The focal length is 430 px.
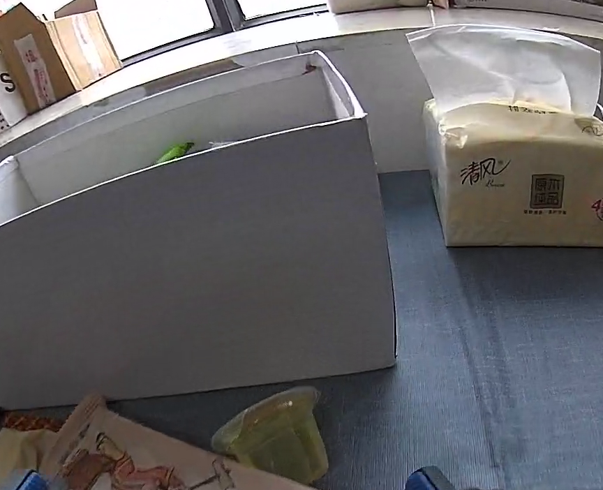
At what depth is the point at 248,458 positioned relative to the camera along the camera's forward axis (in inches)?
5.47

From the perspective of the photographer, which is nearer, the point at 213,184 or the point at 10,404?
the point at 213,184

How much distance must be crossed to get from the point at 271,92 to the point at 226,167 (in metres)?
0.200

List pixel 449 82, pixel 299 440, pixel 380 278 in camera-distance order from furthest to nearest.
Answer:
pixel 449 82 → pixel 380 278 → pixel 299 440

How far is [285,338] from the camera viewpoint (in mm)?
186

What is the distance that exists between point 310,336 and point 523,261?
155 millimetres

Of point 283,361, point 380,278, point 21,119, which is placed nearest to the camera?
point 380,278

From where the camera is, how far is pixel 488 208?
0.811 feet

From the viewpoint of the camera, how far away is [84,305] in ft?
0.564

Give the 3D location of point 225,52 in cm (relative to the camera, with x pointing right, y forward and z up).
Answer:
(-6.7, 40.2, 19.9)

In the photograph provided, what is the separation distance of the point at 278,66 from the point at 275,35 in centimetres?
15.3

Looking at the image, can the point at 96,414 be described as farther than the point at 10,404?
No

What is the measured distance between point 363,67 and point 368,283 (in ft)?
0.766

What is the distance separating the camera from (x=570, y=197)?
23.0 cm

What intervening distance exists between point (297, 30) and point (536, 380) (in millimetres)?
427

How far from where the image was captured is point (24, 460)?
16.4cm

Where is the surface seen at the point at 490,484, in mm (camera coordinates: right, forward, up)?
(79, 138, -86)

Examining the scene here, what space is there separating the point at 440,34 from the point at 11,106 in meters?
0.747

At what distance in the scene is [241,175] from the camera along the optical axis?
14.6 cm

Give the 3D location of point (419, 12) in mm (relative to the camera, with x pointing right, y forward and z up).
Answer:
(157, 470, 296)

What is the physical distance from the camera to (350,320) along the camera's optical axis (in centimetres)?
18.2

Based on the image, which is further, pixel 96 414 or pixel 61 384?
pixel 61 384

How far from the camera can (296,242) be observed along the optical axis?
160 millimetres
